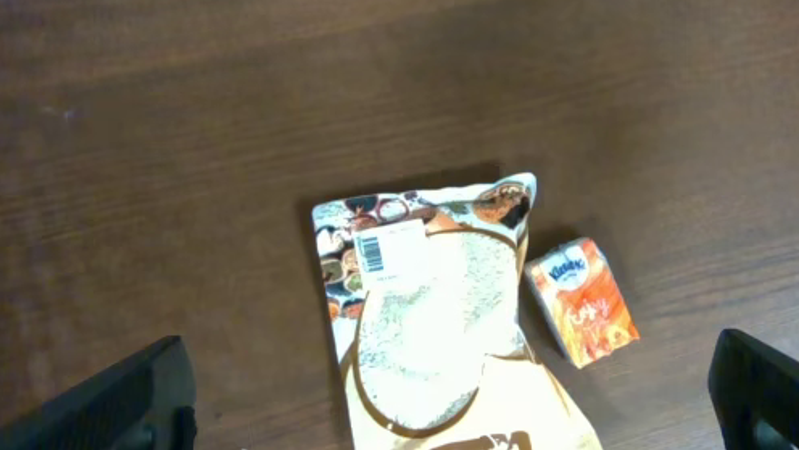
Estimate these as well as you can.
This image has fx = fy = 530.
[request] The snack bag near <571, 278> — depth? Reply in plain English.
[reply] The distance between the lens and the snack bag near <571, 278> is 34.9cm.
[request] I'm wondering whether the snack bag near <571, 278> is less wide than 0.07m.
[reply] Yes.
